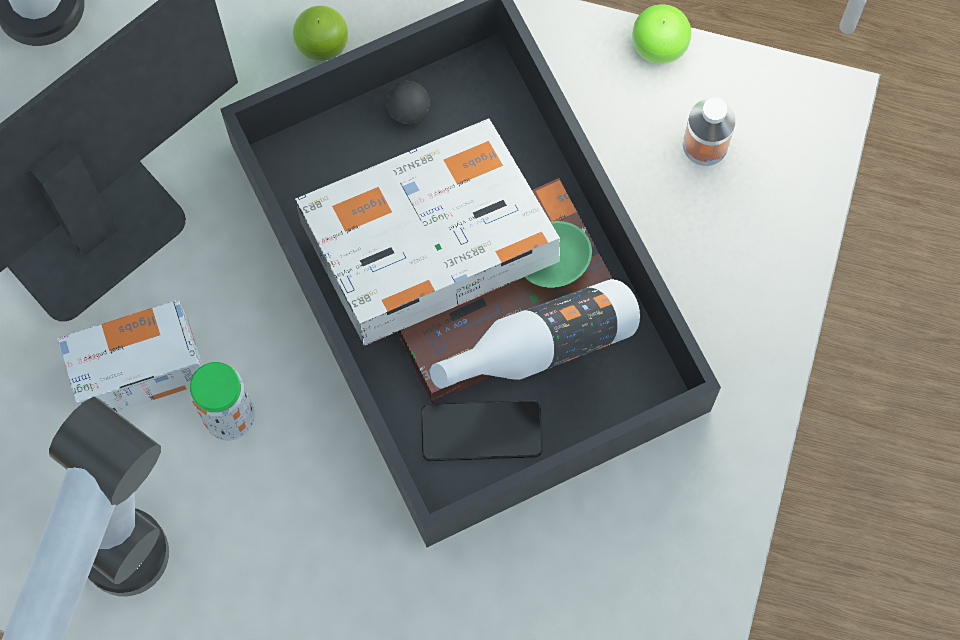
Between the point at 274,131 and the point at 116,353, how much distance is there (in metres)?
0.38

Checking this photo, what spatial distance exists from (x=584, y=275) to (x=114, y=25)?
727 millimetres

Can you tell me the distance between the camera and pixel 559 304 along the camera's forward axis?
2.54 m

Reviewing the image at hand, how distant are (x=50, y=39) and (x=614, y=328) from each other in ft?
2.83

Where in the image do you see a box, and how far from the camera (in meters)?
(132,357), 2.604 meters

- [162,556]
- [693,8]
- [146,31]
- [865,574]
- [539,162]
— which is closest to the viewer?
[146,31]

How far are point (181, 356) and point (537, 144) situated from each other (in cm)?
55.2

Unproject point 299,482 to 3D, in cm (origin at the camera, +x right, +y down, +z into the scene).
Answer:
(-22.7, 20.4, 265.4)

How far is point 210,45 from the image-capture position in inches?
101.34

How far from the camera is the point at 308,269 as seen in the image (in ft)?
8.56

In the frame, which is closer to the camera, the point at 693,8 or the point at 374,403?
the point at 374,403

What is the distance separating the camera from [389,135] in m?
2.79

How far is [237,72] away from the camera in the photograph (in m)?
2.81

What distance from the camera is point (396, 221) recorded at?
2631 millimetres

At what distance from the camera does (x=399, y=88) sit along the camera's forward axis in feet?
9.01

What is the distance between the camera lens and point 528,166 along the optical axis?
277.2cm

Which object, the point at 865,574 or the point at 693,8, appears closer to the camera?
the point at 865,574

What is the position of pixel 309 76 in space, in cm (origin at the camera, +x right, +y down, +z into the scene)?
(-21.7, -31.0, 268.3)
